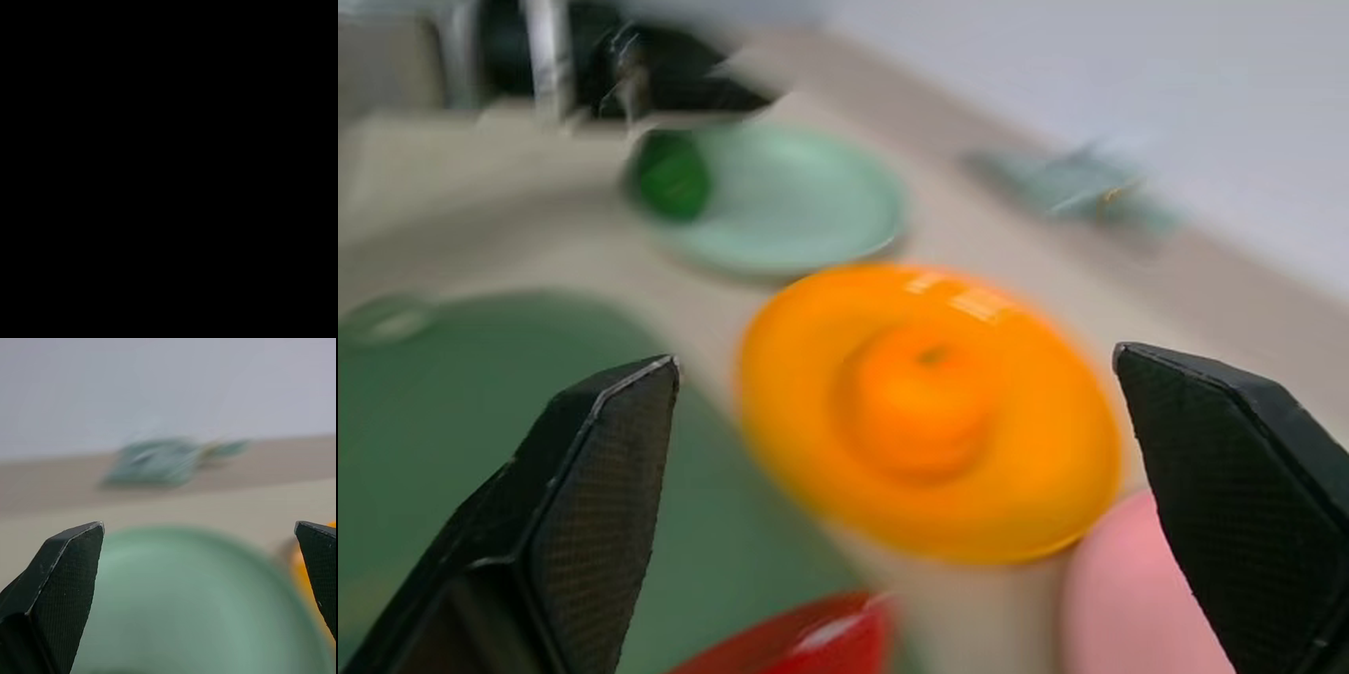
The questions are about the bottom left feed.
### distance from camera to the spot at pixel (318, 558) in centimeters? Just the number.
8.4

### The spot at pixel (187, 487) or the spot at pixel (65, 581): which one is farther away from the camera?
spot at pixel (187, 487)

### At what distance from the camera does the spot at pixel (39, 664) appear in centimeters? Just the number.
6.2

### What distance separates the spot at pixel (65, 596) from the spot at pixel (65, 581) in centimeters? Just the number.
0.4

